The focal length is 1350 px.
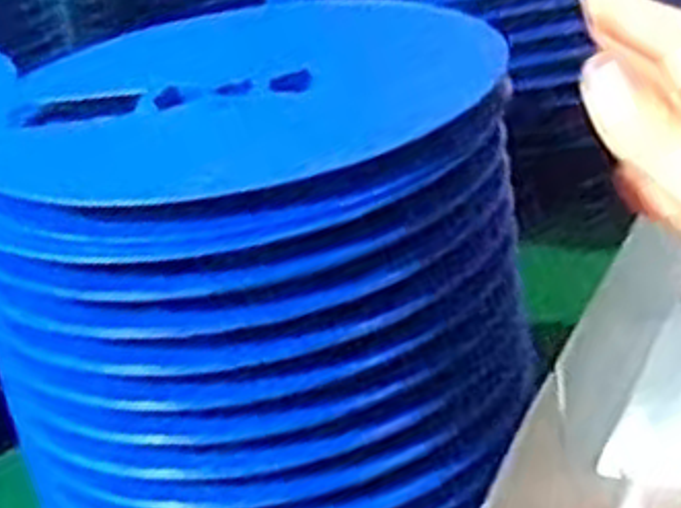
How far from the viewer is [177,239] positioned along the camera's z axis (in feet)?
1.310

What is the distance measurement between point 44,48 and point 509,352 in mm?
518

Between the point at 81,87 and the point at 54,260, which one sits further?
the point at 81,87

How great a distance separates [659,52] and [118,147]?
169mm

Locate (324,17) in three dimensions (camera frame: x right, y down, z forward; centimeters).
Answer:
(-0.6, -8.4, 47.6)

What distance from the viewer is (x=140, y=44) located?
497 millimetres

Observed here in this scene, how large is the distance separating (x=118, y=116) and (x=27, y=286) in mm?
67

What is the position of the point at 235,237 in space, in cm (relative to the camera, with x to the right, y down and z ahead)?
(-3.1, -0.5, 39.8)

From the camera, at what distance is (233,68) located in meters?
0.455

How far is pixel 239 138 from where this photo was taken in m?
0.416

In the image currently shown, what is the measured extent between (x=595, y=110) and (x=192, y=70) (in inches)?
6.13

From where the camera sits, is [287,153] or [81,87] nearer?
[287,153]

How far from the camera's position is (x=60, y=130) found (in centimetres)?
43.1

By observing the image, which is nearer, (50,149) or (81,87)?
(50,149)

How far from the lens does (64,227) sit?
400 millimetres

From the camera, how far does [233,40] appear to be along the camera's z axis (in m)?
0.476

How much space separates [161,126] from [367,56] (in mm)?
70

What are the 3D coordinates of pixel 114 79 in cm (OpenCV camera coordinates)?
(-7.8, -6.1, 46.8)

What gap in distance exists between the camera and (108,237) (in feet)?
1.307

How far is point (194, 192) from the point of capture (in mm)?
400
